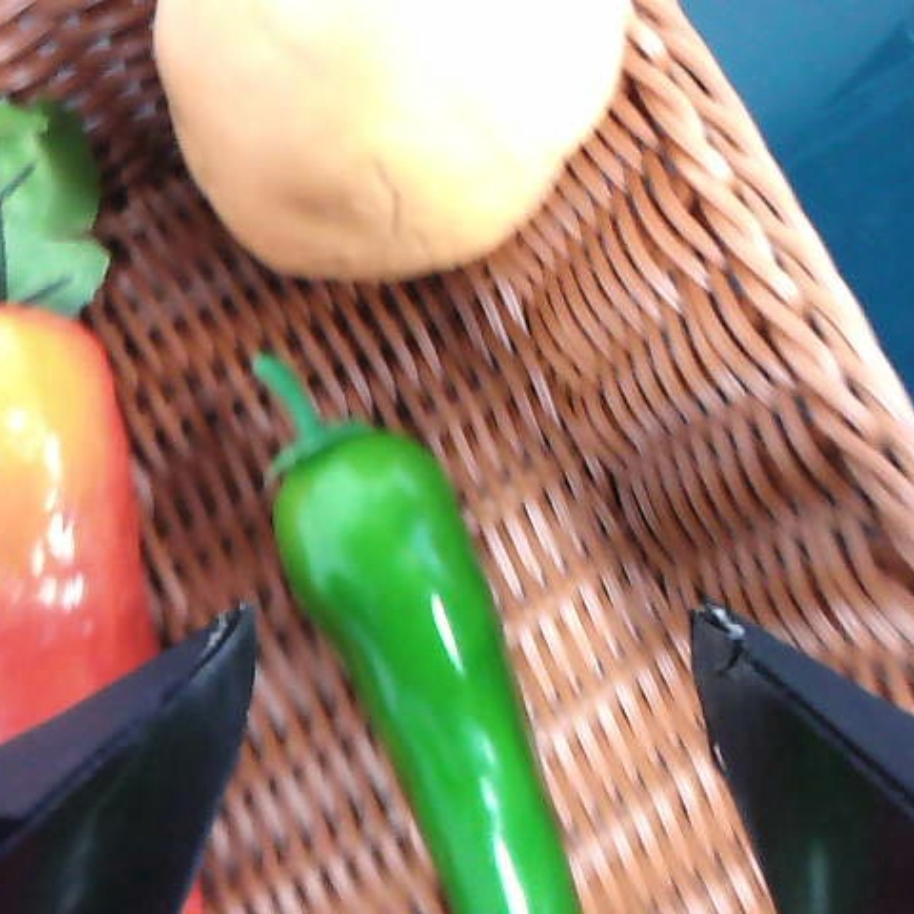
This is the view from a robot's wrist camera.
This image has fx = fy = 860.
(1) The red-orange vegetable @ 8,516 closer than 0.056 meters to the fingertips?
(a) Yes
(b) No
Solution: (b) No
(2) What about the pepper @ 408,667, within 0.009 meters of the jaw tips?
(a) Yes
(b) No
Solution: (b) No
